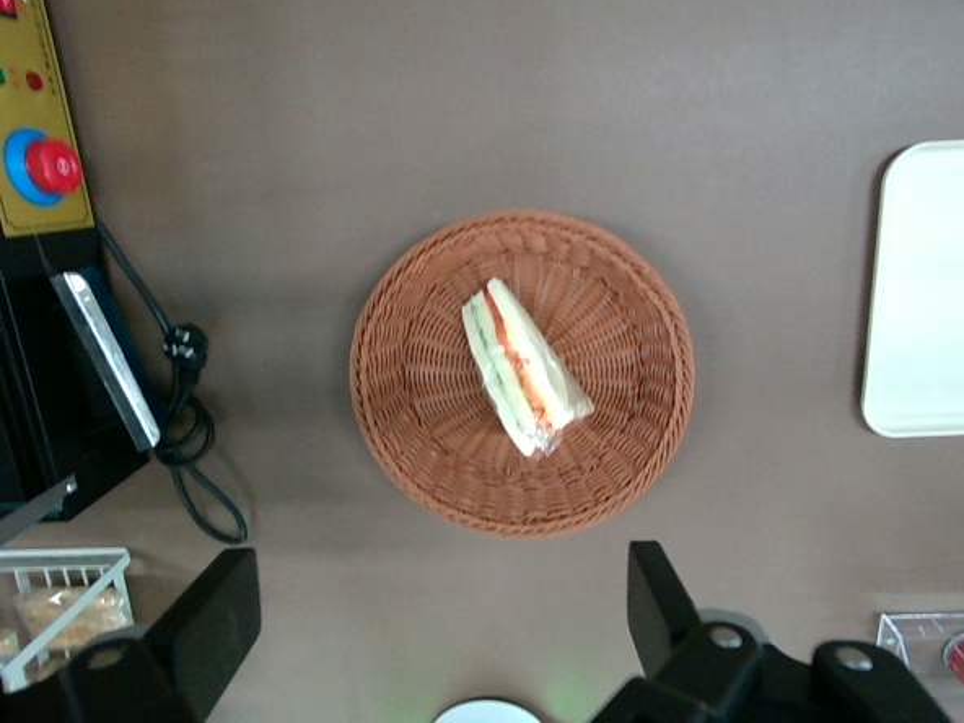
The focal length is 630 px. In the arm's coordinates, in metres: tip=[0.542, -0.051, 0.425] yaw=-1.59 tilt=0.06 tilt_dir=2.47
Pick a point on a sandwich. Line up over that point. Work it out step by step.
Sandwich: pixel (538, 398)
Spot straight below the gripper: (527, 300)
Error right in the image ≈ 0.010 m
Error up in the image ≈ -0.060 m
Image right, in the arm's axes = (cos(yaw), sin(yaw)) = (cos(-1.59), sin(-1.59)) = (-0.019, -1.000)
Image up, in the arm's axes = (-sin(yaw), cos(yaw)) = (1.000, -0.019)
Move = error right × image right + error up × image up = 0.010 × (-0.019, -1.000) + (-0.060) × (1.000, -0.019) = (-0.060, -0.009) m
Goal = tip + move = (0.542, -0.051) + (-0.060, -0.009) = (0.482, -0.060) m
Distance to move = √((-0.060)² + (-0.009)²) = 0.061 m
Already lined up (within 0.02 m)? 0.061 ≥ 0.02, so no
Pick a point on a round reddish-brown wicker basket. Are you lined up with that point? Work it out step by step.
Round reddish-brown wicker basket: pixel (606, 311)
Spot straight below the gripper: (527, 300)
Error right in the image ≈ 0.070 m
Error up in the image ≈ -0.011 m
Image right, in the arm's axes = (cos(yaw), sin(yaw)) = (cos(-1.59), sin(-1.59)) = (-0.019, -1.000)
Image up, in the arm's axes = (-sin(yaw), cos(yaw)) = (1.000, -0.019)
Move = error right × image right + error up × image up = 0.070 × (-0.019, -1.000) + (-0.011) × (1.000, -0.019) = (-0.012, -0.070) m
Goal = tip + move = (0.542, -0.051) + (-0.012, -0.070) = (0.530, -0.121) m
Distance to move = √((-0.012)² + (-0.070)²) = 0.071 m
Lined up (within 0.02 m)? 0.071 ≥ 0.02, so no
